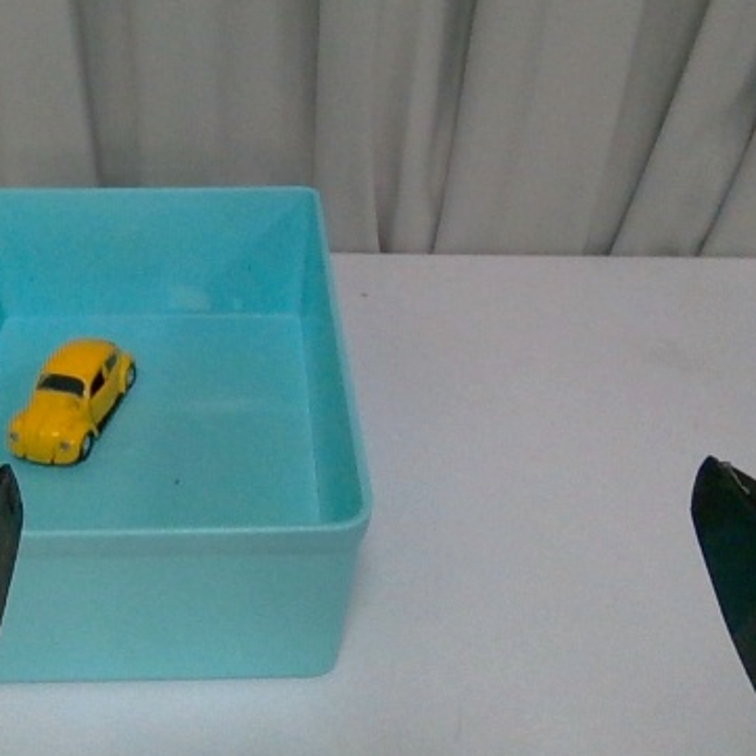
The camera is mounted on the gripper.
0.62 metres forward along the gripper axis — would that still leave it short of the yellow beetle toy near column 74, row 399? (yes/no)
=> No
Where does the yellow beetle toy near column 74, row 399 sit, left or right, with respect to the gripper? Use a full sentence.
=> For alignment with the yellow beetle toy near column 74, row 399, the direction of travel is left.
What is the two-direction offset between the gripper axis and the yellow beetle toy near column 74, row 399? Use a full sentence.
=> In the tool frame, pointing the fingers straight at the yellow beetle toy near column 74, row 399 calls for a shift of 0.115 metres left and 0.210 metres down.
